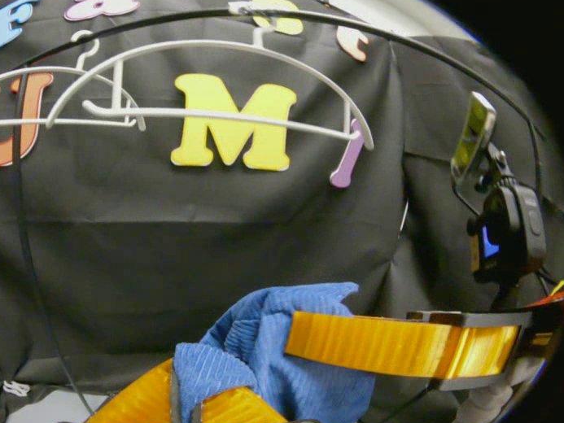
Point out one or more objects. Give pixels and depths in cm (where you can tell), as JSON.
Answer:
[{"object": "white hangers", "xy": [197, 80]}, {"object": "blue ribbed garment", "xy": [272, 365], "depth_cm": 13.6}]

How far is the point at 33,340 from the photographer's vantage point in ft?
1.48

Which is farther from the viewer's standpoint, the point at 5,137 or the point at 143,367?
the point at 143,367

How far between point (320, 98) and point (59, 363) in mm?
1338

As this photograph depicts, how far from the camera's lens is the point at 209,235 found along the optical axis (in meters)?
0.64

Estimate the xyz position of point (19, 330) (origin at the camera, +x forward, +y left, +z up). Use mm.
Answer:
(417, 800, -419)

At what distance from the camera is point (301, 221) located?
78.7 cm

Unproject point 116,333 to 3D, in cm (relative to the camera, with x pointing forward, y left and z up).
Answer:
(58.3, 47.6, -41.8)

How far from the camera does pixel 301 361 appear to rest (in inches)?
5.57

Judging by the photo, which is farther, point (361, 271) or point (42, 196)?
point (361, 271)

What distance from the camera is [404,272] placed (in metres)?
0.97

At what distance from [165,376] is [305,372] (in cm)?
8.7

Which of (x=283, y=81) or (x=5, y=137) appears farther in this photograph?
(x=283, y=81)

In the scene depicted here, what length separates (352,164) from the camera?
0.81 meters

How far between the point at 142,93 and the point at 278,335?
0.62 meters

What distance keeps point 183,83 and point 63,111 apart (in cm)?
29.8

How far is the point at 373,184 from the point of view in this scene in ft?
2.79

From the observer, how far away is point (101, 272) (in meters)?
0.53
